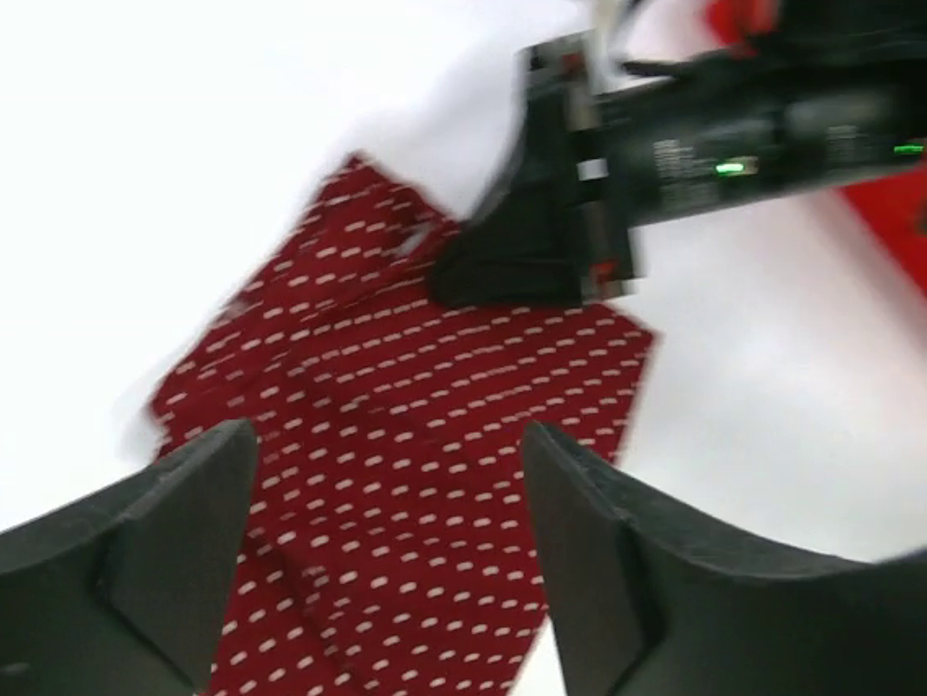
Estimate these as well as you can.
Operator: The red tray @ (888, 204) within 0.3 m of the fingers' ends?
Robot: no
